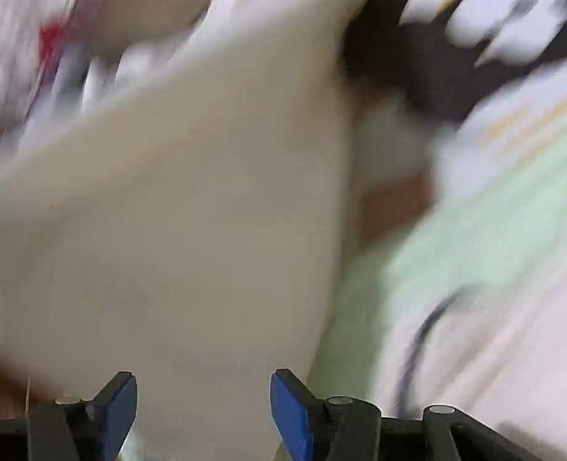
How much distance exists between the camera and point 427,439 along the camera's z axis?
0.270 feet

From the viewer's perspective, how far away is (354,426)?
3.29 inches

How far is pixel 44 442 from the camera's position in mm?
67

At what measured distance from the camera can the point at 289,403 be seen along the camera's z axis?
11.0 cm
